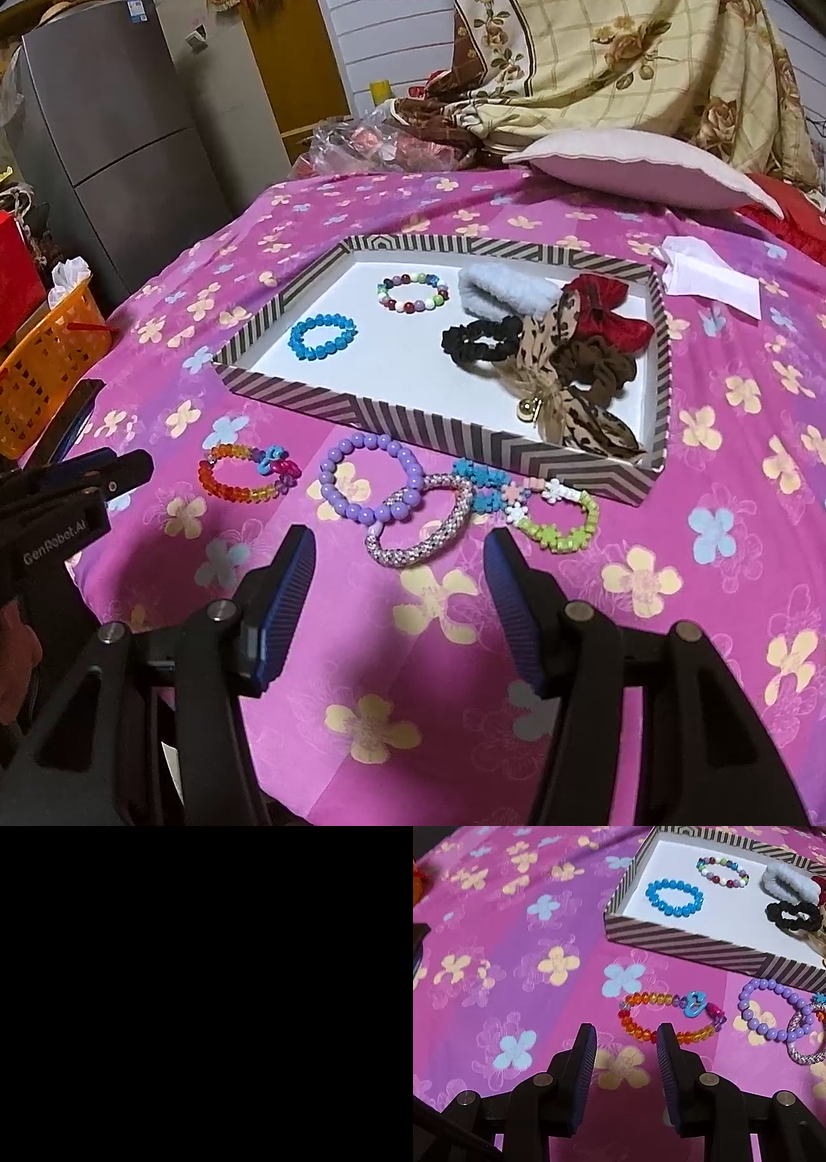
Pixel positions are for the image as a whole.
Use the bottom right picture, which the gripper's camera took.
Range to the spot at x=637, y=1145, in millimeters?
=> I'd estimate 159 millimeters.
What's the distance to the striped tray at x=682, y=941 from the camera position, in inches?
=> Its depth is about 8.4 inches.
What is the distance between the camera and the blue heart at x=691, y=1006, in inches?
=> About 8.1 inches from the camera.
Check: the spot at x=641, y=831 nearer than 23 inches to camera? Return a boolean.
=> True
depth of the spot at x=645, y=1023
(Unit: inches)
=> That's 8.1 inches.
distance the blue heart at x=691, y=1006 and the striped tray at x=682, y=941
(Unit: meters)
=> They're about 0.056 meters apart.
